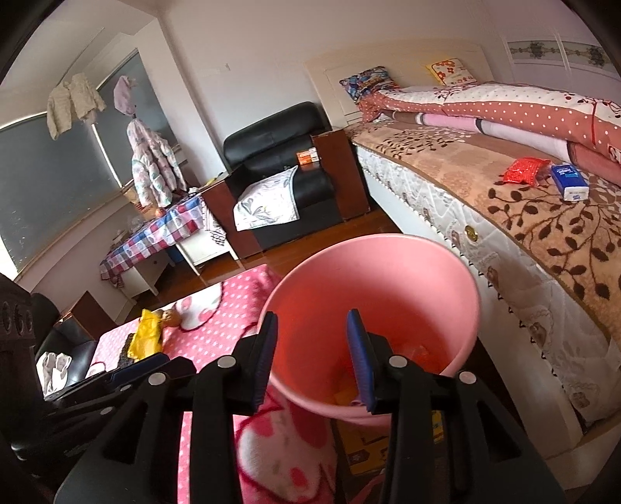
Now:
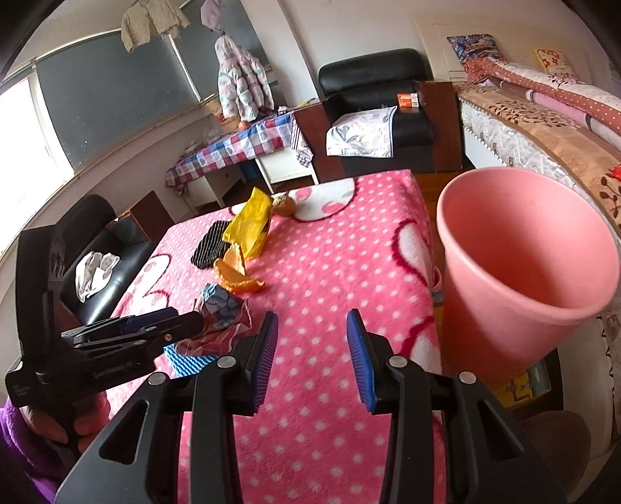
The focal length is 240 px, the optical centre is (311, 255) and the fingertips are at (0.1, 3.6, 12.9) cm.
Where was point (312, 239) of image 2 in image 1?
[190, 348]
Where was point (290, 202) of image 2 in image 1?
[175, 314]
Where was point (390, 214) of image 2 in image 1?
[240, 320]
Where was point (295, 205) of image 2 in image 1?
[180, 315]
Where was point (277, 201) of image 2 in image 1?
[165, 315]
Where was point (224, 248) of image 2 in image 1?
[134, 361]
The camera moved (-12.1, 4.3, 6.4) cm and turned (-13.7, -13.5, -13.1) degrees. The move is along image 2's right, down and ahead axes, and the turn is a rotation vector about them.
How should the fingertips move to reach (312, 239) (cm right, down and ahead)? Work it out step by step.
Match in image 1: (190, 348)
Lens distortion: too large to triangulate
Depth by eye ≈ 29.8 cm
Right of the camera = (x - centre x) × depth / focal length = (312 - 311) × 29.8 / 240 = 0.1 cm
Down from the camera = (y - centre y) × depth / focal length = (239 - 255) × 29.8 / 240 = -2.0 cm
From the fingertips = (right, down, depth) - fingertips = (0.1, -2.0, 29.8) - (0.1, 3.6, 12.9) = (0.0, -5.6, 16.9) cm
Between the fingers? no
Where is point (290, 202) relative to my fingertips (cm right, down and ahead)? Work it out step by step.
Match in image 1: (175, 314)
Lens distortion: too large to triangulate
Depth by eye ≈ 34.6 cm
Right of the camera ≈ -3.2 cm
Down from the camera ≈ -7.8 cm
From the fingertips = (right, down, depth) - fingertips = (-3.2, -7.8, 34.6) - (0.1, 3.6, 12.9) = (-3.3, -11.4, 21.7) cm
Between the fingers? no
